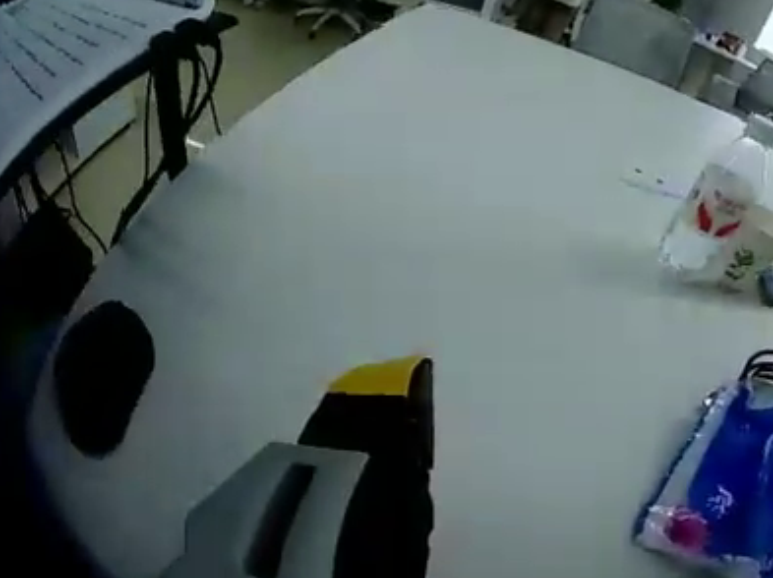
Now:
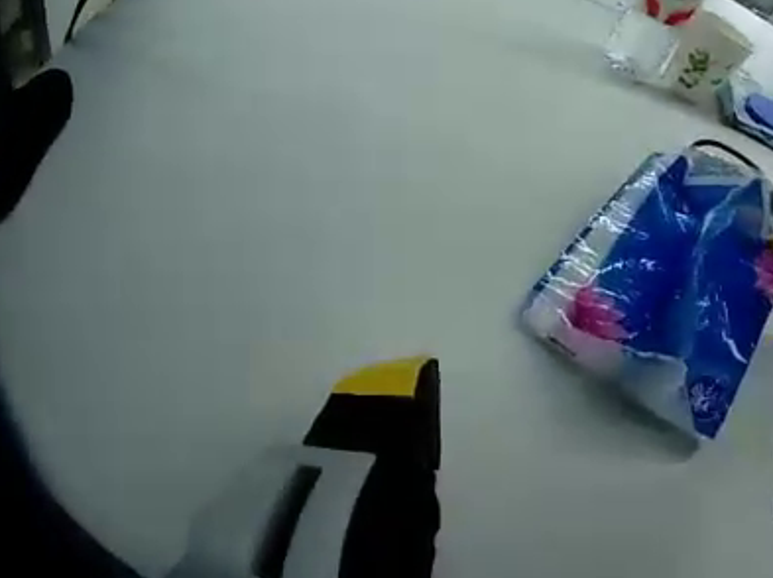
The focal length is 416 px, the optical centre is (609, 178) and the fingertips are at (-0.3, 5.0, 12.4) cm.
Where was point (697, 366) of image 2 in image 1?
[765, 550]
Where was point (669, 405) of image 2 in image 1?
out of view
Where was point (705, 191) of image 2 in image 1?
[765, 413]
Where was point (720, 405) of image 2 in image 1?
out of view
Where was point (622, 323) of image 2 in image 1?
[708, 528]
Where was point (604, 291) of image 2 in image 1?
[694, 513]
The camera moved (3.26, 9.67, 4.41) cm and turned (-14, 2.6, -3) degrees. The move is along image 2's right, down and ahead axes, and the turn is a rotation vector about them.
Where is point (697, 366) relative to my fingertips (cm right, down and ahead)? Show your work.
In image 1: (765, 550)
Lens distortion: too large to triangulate
Estimated depth: about 16.7 cm
Right of the camera: about 3.9 cm
Down from the camera: about 8.3 cm
From the fingertips = (right, down, depth) - fingertips = (3.9, 8.3, 16.7) - (-0.3, 5.0, 12.4) = (4.2, 3.3, 4.3) cm
Would closing now pinch that exact spot? no
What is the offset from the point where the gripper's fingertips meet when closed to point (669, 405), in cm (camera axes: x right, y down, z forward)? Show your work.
In image 1: out of view, so can't triangulate
Estimated depth: about 14.6 cm
Right of the camera: about 2.4 cm
Down from the camera: about 9.0 cm
From the fingertips = (right, down, depth) - fingertips = (2.4, 9.0, 14.6) - (-0.3, 5.0, 12.4) = (2.7, 4.0, 2.2) cm
Would closing now pinch that exact spot? no
